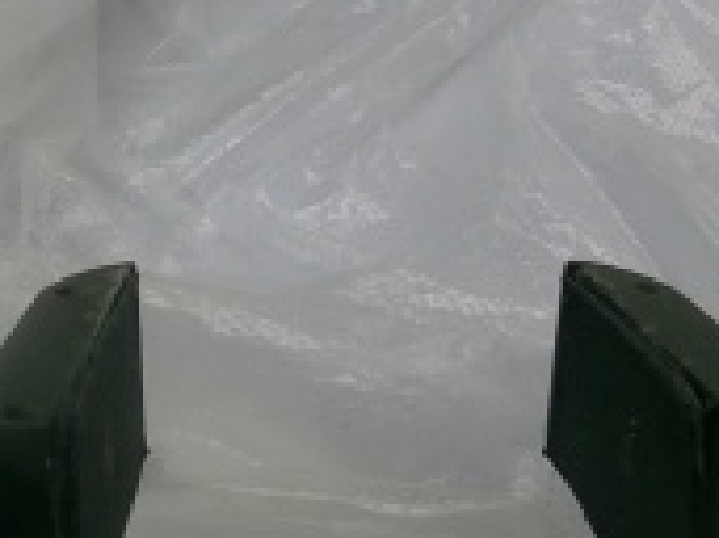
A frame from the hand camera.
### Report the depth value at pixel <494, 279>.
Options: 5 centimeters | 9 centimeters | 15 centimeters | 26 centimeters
15 centimeters

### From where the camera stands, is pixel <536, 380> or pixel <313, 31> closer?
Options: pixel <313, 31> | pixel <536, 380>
pixel <536, 380>

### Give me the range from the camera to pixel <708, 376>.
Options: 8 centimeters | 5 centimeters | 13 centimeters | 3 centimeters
8 centimeters

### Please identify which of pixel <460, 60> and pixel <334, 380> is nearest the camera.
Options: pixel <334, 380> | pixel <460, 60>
pixel <334, 380>

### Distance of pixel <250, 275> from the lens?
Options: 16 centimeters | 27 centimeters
16 centimeters

